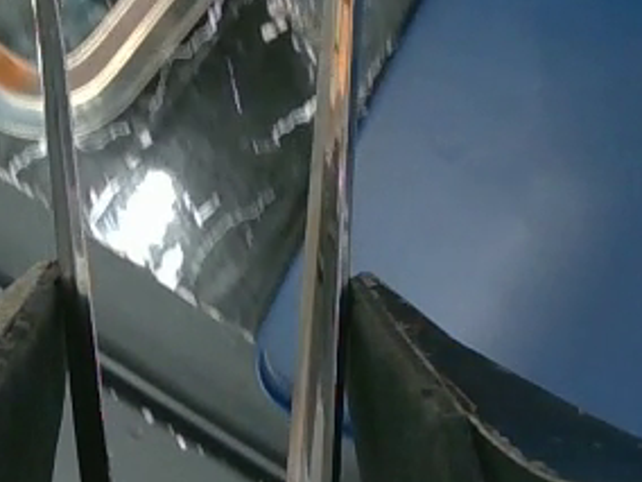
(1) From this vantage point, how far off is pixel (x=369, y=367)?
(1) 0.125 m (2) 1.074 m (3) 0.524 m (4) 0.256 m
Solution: (1) 0.125 m
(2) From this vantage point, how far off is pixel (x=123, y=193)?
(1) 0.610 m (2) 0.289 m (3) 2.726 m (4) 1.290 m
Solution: (2) 0.289 m
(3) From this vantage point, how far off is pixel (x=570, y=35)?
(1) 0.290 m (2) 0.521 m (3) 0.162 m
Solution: (1) 0.290 m
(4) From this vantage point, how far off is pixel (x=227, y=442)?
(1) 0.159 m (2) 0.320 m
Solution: (2) 0.320 m
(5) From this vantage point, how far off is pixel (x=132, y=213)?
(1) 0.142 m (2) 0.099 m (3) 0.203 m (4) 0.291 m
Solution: (4) 0.291 m
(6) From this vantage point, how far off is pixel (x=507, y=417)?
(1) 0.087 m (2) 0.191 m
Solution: (1) 0.087 m
